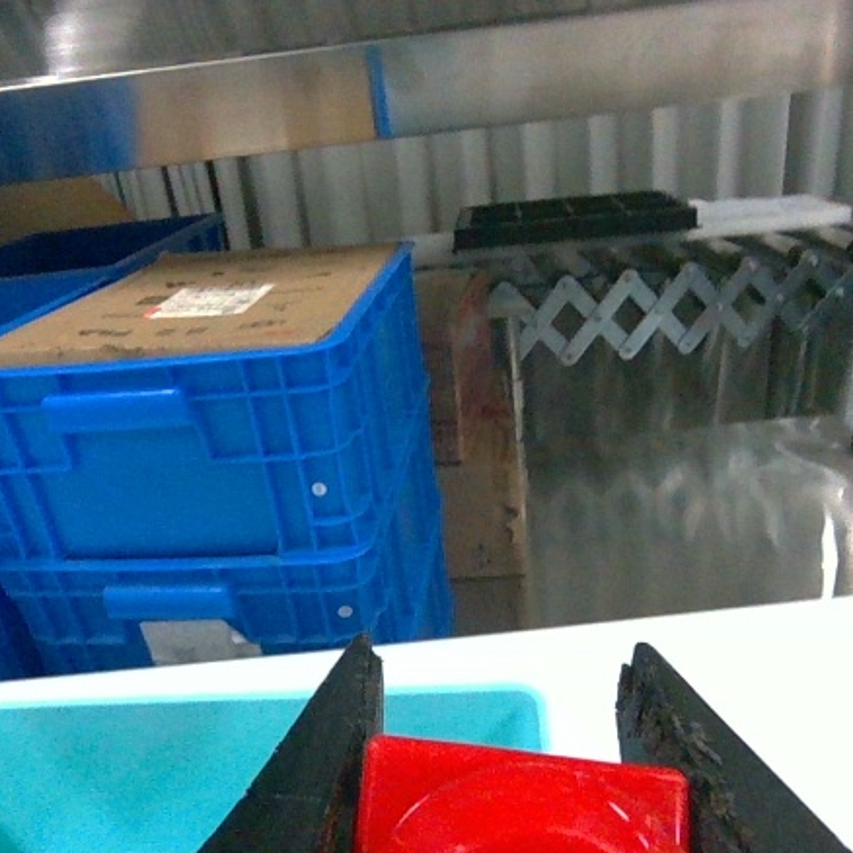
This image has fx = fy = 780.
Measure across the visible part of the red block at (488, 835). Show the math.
Actual size ≈ 3.2 cm
Opposite edges: (359, 835), (688, 835)
Apparent size = 688 - 359 = 329 px
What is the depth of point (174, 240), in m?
1.094
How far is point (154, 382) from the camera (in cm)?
53.1
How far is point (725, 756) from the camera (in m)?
0.076
